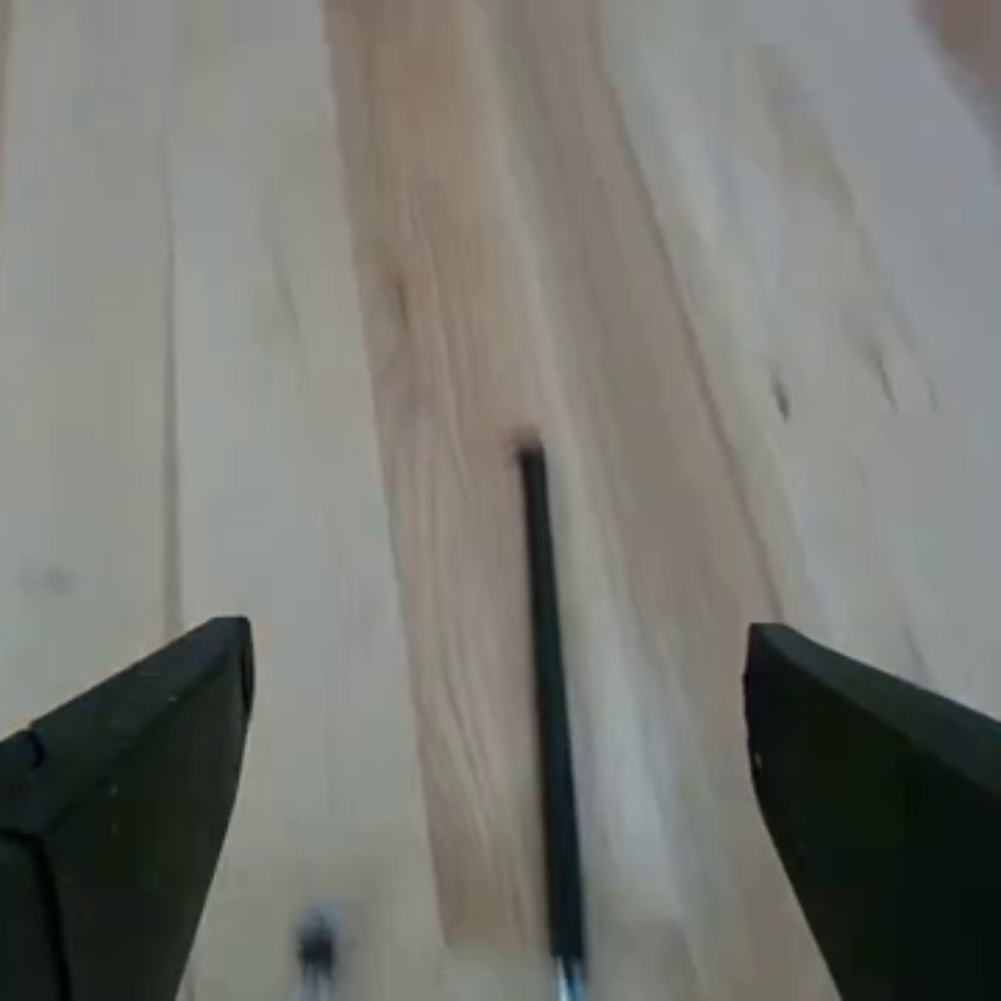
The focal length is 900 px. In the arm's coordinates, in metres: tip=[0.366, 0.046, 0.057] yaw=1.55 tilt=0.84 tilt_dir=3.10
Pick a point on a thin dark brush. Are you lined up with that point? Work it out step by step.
Thin dark brush: pixel (551, 715)
Spot straight below the gripper: (452, 774)
Gap right in the image ≈ 0.020 m
Gap up in the image ≈ 0.010 m
Image right, in the arm's axes = (cos(yaw), sin(yaw)) = (cos(1.55), sin(1.55)) = (0.021, 1.000)
Image up, in the arm's axes = (-sin(yaw), cos(yaw)) = (-1.000, 0.021)
Move = gap right × image right + gap up × image up = 0.020 × (0.021, 1.000) + 0.010 × (-1.000, 0.021) = (-0.010, 0.020) m
Target = tip + move = (0.366, 0.046) + (-0.010, 0.020) = (0.356, 0.066) m
Distance to move = √((-0.010)² + 0.020²) = 0.022 m
Lined up (within 0.02 m)? 0.022 ≥ 0.02, so no
